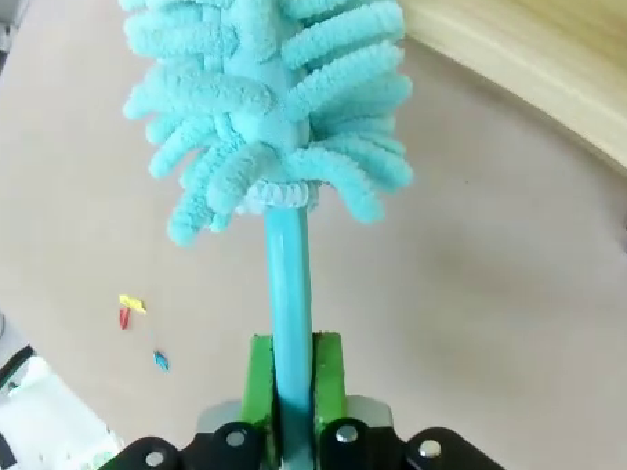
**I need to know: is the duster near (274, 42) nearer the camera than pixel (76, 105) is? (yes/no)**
Yes.

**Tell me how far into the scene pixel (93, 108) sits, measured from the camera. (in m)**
0.415 m.

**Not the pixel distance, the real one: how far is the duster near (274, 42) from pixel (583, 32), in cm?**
11.4 cm.

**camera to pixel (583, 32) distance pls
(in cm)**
14.3 cm.

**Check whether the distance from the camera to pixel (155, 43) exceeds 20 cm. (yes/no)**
No.

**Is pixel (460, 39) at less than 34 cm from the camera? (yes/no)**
Yes.

